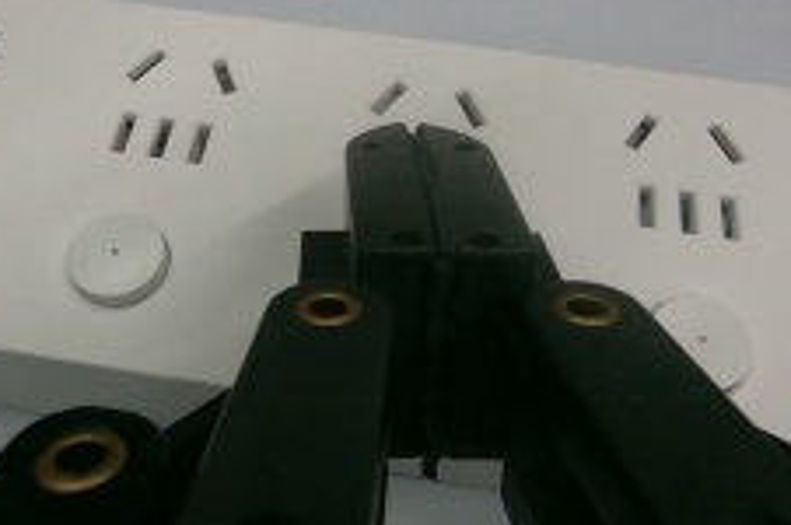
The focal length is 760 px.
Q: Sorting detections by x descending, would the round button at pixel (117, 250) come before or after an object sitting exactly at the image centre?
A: After.
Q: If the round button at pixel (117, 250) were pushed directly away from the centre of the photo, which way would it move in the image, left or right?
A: Left.
